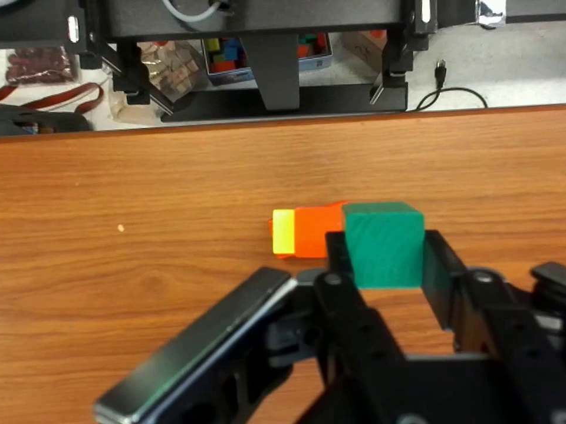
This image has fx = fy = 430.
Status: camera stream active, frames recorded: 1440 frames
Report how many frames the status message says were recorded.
1440 frames
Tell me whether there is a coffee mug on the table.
No, there is no coffee mug on the table.
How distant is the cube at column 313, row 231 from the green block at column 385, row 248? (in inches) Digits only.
3.7
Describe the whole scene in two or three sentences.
A black gripper holds a green block above a wooden tabletop, with orange and yellow pieces lying on the table just beyond it. Past the table's edge there is a black metal frame, a black cable, and containers holding colored and wooden blocks on a pale floor.
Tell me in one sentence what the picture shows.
The picture shows a robotic gripper holding a green block over a wood-grain table, next to orange and yellow pieces.
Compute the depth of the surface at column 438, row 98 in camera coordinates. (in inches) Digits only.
43.4
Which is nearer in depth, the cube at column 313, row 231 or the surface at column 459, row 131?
cube at column 313, row 231
